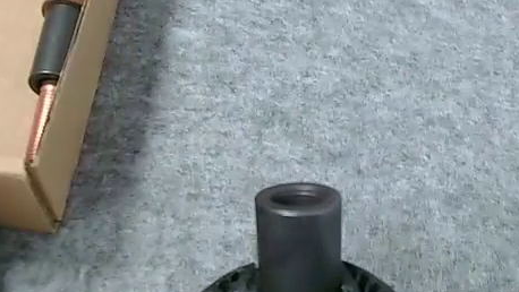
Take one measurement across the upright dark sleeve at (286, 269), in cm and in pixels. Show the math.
Physical size ≈ 1.9 cm
Edges: (257, 270), (341, 268)
Apparent size = sqrt((341 - 257)^2 + (270 - 268)^2) = 84 px
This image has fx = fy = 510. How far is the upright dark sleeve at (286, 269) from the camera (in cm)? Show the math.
Distance from the camera = focal length * physical size / apparent size = 510 * 1.9 / 84 = 11.5 cm
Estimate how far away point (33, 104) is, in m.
0.197
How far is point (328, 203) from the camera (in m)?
0.114
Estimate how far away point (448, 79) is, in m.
0.245
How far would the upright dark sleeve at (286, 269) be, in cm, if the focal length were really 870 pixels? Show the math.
Distance from the camera = focal length * physical size / apparent size = 870 * 1.9 / 84 = 19.7 cm
